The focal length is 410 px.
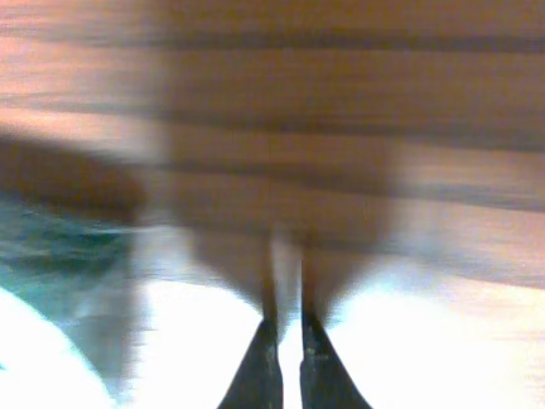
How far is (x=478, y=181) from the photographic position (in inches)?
3.10

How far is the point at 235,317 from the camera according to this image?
0.098m

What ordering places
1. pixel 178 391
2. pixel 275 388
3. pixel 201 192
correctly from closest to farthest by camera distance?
pixel 275 388, pixel 201 192, pixel 178 391

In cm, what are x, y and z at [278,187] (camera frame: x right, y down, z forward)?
(0.1, -0.3, 8.3)

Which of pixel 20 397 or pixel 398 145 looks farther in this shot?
pixel 20 397

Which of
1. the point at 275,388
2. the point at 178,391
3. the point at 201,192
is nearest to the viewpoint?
the point at 275,388

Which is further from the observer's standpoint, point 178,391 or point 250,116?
point 178,391

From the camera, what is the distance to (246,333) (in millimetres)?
100

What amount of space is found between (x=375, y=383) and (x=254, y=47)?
0.273ft

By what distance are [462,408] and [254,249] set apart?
0.224 feet

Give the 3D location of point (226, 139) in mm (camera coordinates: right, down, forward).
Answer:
(-9, -13, 80)

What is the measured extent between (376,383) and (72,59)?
9.9cm

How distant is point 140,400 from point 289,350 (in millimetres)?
61

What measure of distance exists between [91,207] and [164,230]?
0.65 inches

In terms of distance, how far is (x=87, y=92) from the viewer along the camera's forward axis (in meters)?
0.079

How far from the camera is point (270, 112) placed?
0.077 meters

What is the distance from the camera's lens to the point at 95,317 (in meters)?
0.102

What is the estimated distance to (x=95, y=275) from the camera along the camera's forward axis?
3.80 inches

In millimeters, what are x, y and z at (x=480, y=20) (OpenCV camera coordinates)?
(35, -31, 68)

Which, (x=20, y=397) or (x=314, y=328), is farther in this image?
(x=20, y=397)

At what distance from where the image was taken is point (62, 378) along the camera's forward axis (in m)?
0.112

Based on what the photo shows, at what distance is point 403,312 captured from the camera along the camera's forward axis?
0.092 m

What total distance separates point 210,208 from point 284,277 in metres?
0.023
